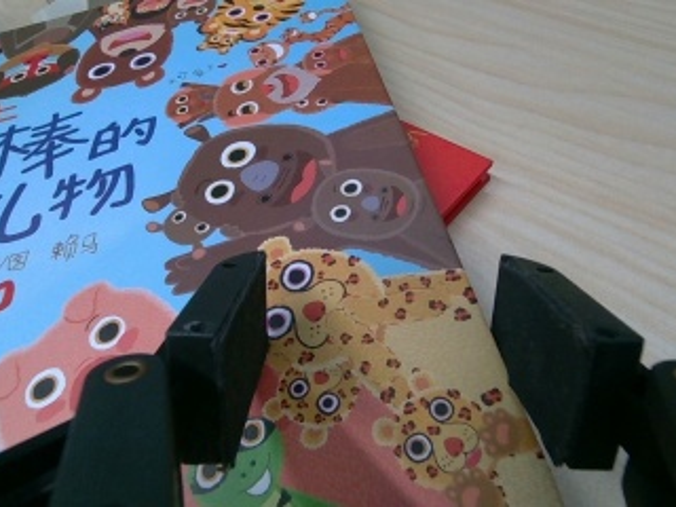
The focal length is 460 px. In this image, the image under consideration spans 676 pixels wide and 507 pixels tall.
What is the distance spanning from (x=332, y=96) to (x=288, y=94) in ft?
0.060

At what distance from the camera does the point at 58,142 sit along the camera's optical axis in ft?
0.569

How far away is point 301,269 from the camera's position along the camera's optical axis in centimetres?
11.6

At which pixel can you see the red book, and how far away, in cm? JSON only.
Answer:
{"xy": [448, 172], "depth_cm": 15.3}

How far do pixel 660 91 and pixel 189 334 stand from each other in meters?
0.191

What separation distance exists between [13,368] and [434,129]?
15.6 centimetres

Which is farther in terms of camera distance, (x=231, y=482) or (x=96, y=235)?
(x=96, y=235)

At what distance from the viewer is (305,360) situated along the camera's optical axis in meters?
0.097

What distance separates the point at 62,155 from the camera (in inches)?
6.64

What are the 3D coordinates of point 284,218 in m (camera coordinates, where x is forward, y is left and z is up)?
(0.133, 0.016, 0.010)

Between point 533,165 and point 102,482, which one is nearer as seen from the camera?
point 102,482

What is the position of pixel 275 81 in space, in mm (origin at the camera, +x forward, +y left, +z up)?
(185, 25, 70)

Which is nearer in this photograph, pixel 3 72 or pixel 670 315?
pixel 670 315

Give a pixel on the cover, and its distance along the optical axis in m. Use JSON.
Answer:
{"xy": [102, 212], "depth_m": 0.145}

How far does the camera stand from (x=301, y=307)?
4.19 inches

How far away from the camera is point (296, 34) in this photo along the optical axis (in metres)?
0.201

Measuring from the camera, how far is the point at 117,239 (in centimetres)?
13.4

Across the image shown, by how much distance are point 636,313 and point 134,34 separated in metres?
0.232

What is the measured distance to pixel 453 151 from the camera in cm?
15.8
